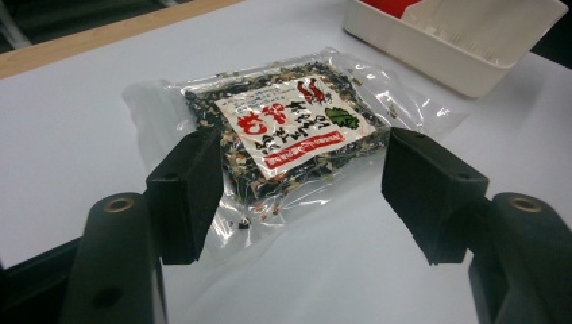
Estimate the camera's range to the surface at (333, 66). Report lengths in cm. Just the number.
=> 34.1
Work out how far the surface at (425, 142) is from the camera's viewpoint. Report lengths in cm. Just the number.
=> 9.4
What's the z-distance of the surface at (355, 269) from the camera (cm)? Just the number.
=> 20.8
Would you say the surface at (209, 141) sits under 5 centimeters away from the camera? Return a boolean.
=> False
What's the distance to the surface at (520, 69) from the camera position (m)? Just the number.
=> 0.431
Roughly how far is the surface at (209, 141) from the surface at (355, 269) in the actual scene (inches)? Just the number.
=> 6.2
